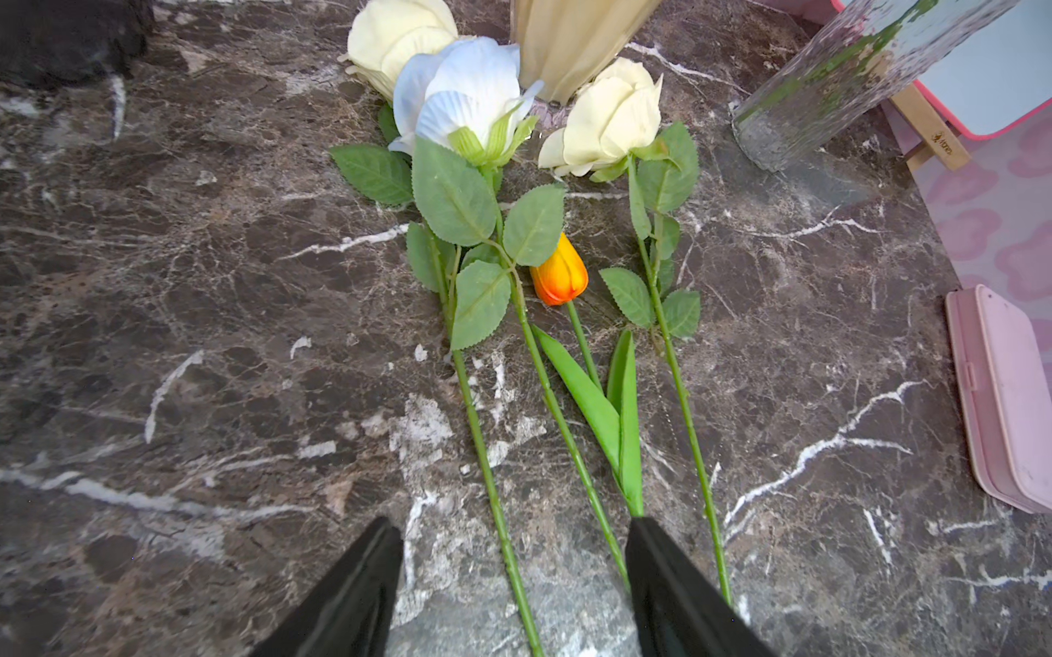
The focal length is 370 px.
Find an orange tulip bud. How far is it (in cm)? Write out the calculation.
Position in the image: (560, 277)
Edge pixels: (534, 288), (580, 258)
Span in the image = √((580 - 534)² + (288 - 258)²) = 55 px
Real span ≈ 3.3 cm
Distance from the camera = focal length · real span / span in the image = 370 · 3.3 / 55 = 22.2 cm
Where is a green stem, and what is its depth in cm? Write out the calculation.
Position in the image: (575, 320)
Edge pixels: (568, 301), (598, 388)
Span in the image = √((598 - 568)² + (388 - 301)²) = 92 px
Real span ≈ 5.4 cm
Distance from the camera = focal length · real span / span in the image = 370 · 5.4 / 92 = 21.7 cm
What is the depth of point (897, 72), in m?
0.257
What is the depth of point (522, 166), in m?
0.273
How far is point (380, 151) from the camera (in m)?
0.229
